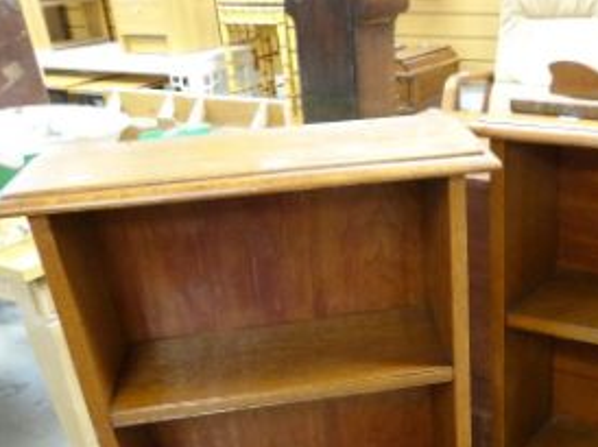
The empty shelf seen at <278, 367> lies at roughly 1.5m from the camera.
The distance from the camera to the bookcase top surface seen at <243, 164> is 1.3m.
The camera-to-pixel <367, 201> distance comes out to 1.6m.
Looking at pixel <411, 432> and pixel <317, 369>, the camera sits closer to pixel <317, 369>.
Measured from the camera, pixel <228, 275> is 1.6m away.
